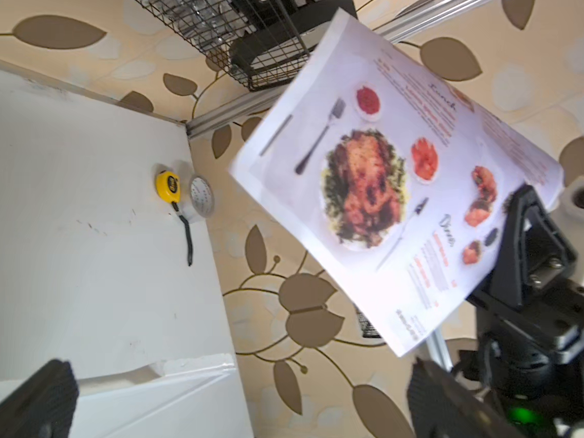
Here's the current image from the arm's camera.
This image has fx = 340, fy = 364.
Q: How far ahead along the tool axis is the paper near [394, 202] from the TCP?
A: roughly 4.5 inches
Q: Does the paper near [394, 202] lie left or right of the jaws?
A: right
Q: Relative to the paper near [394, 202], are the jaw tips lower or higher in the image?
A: lower
